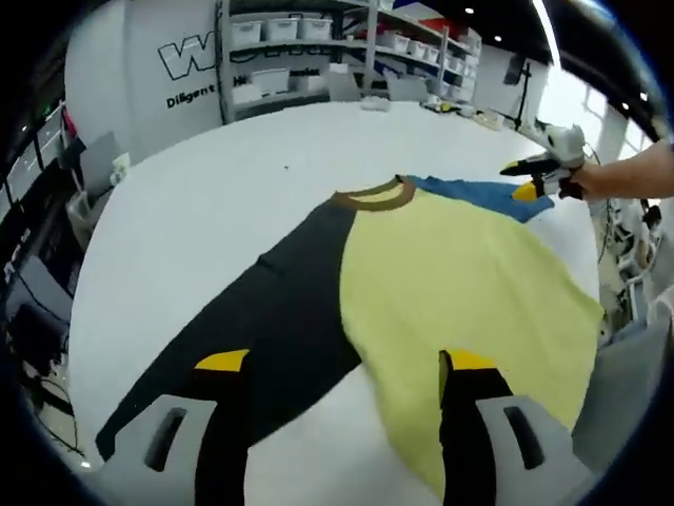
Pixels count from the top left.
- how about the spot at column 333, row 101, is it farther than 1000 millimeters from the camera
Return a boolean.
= True
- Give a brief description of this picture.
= A long-sleeved colour-block top lies on a big white table, with gripper jaws in the foreground, another gripper held by a person at the right, and shelves of bins behind.
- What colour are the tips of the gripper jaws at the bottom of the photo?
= The tips of the jaws are yellow.
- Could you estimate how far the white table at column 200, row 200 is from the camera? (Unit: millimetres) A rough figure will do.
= 318
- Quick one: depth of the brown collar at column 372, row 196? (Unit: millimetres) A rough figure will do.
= 313
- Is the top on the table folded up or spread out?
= Spread out
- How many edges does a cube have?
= A cube has 12 edges.
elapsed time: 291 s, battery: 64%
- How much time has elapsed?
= 291 s
